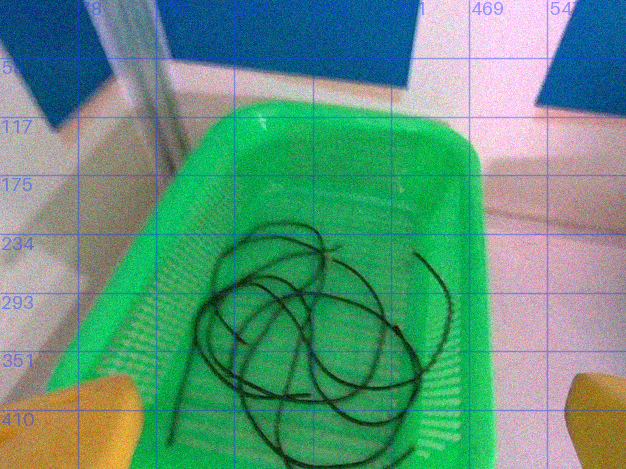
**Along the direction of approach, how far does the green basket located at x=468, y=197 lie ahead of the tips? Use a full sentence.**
The fingertips would come level with the green basket located at x=468, y=197 after a forward move of 28cm.

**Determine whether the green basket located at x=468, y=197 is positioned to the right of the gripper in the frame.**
Yes

